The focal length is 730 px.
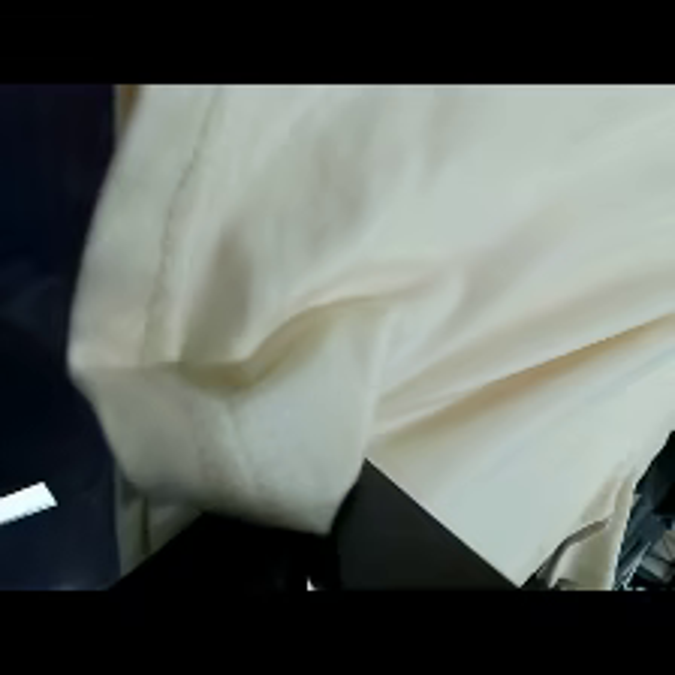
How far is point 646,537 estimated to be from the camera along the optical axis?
0.936 meters

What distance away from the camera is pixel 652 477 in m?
0.832
